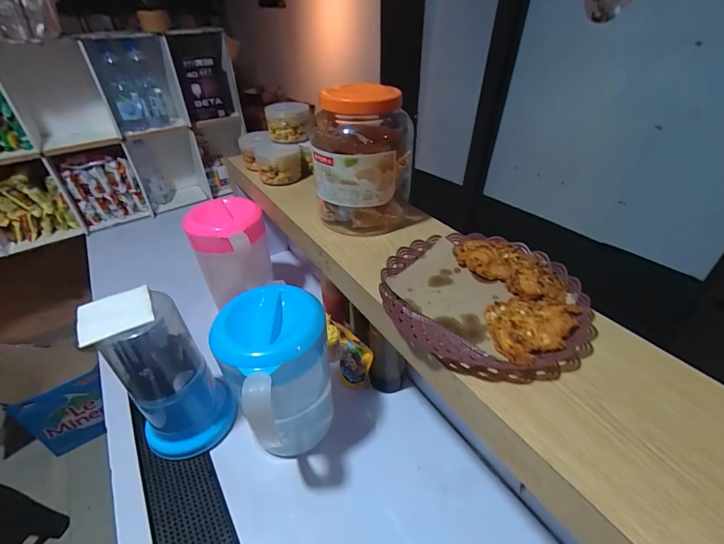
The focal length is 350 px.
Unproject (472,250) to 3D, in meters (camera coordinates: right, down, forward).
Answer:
(0.153, -0.030, 0.487)

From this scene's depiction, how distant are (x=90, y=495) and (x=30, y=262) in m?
0.90

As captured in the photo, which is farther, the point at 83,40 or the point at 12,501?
the point at 12,501

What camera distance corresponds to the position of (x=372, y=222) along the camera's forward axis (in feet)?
1.85

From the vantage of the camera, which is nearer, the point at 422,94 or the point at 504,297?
the point at 504,297

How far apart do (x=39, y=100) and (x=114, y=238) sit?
0.42 m

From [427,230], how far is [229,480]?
515mm

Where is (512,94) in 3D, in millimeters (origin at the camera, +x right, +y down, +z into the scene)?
(758, -892, 1776)

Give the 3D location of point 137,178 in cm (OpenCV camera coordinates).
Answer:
(-73.8, -30.8, 116.0)

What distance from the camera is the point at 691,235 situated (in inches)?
74.90

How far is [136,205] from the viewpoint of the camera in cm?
119.4

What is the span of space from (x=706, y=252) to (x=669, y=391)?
7.270 ft

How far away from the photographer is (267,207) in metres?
0.68

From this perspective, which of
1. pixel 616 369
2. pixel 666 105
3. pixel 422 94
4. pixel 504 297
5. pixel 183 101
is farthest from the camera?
pixel 422 94

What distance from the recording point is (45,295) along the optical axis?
1.31 metres

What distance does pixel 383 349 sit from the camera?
614 millimetres

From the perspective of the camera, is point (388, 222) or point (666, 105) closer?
point (388, 222)

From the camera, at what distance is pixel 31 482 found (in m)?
1.35

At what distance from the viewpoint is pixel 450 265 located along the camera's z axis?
48.0cm

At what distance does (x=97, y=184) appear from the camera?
110.9cm

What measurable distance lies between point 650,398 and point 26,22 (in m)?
1.33

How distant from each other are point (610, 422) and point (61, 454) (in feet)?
6.12

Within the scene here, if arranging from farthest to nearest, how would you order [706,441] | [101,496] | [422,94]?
[422,94], [101,496], [706,441]
